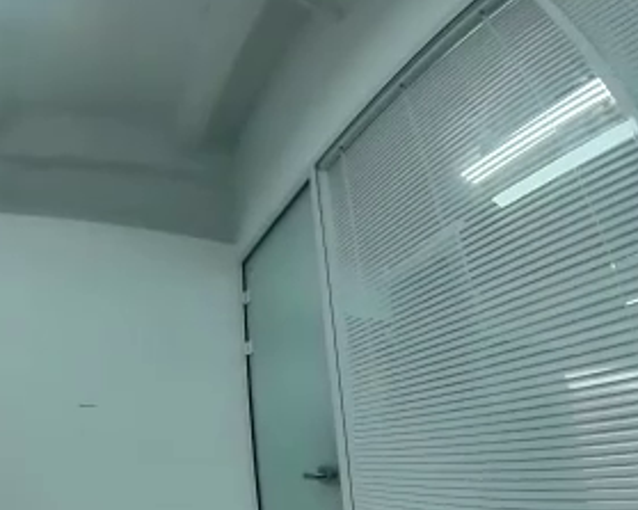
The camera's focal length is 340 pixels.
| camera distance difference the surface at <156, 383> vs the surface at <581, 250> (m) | 1.0 |
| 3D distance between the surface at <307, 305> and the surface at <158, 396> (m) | 1.0 |
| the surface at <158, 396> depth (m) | 1.6 |
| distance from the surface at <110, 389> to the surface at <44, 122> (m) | 1.8 |
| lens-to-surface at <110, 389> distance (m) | 1.5 |
